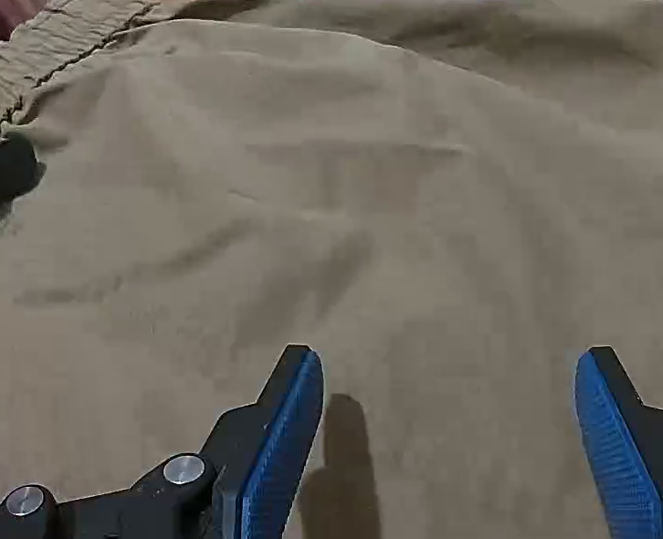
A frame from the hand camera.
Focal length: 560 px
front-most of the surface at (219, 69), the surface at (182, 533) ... The surface at (182, 533)
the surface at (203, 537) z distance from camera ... 0.070m
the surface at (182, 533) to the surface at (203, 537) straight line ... 0.003m
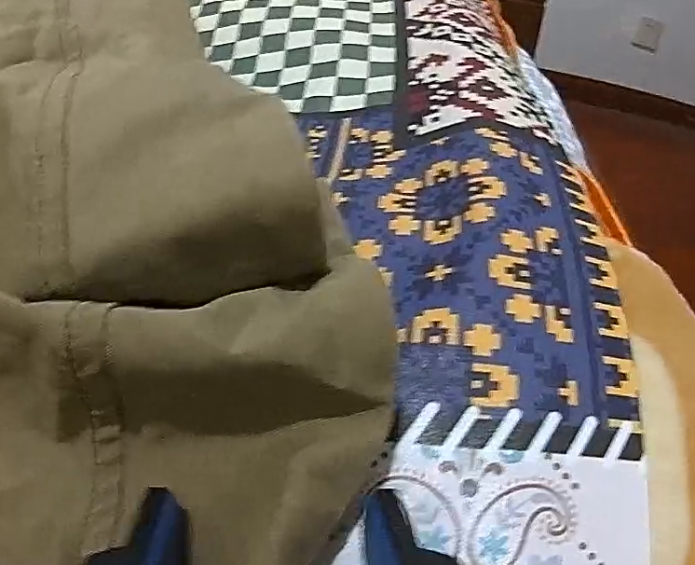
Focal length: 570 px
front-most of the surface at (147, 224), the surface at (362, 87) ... The surface at (147, 224)
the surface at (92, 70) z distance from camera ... 0.147m
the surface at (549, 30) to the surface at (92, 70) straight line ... 1.490m
